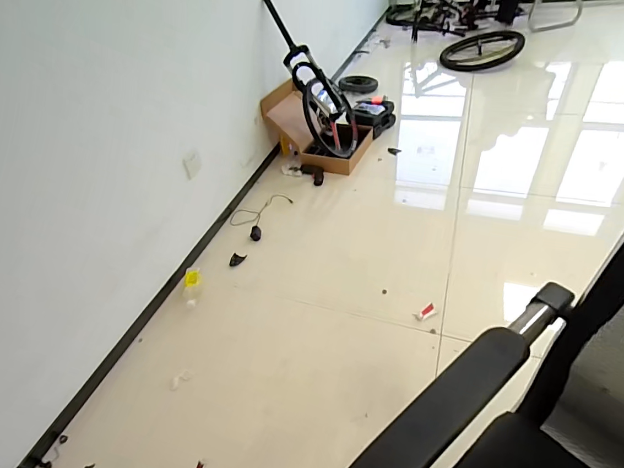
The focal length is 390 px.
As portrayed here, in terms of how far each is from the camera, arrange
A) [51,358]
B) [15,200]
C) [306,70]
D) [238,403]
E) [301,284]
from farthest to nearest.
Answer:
[306,70]
[301,284]
[238,403]
[51,358]
[15,200]

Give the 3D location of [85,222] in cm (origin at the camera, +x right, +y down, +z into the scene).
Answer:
(-54.5, -2.9, 90.4)

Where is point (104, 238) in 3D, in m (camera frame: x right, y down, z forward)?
(-0.549, 0.011, 0.999)

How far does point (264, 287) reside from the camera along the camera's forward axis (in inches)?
53.03

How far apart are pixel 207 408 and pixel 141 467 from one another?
19.7 cm

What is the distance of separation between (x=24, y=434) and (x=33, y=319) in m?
0.34

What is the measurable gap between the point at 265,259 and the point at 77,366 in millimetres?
694

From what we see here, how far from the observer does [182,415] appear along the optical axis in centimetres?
101.9

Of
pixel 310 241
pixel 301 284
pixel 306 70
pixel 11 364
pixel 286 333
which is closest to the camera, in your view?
pixel 11 364

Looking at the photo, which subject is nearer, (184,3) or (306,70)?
(184,3)

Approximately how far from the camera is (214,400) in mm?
1044

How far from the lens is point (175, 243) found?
137.4 centimetres

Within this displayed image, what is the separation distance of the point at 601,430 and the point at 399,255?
0.89 metres

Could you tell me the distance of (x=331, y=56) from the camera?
8.422ft

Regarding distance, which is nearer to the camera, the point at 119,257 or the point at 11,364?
the point at 11,364

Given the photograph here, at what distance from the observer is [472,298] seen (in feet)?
4.30

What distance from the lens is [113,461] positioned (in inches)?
37.07

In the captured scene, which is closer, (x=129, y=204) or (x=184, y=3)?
(x=129, y=204)

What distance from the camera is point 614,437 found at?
1.644ft

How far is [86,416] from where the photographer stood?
3.415ft

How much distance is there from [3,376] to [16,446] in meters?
0.25

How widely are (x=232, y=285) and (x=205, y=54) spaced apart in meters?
0.86

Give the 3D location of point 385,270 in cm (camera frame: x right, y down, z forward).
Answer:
(24.8, 12.4, 133.6)
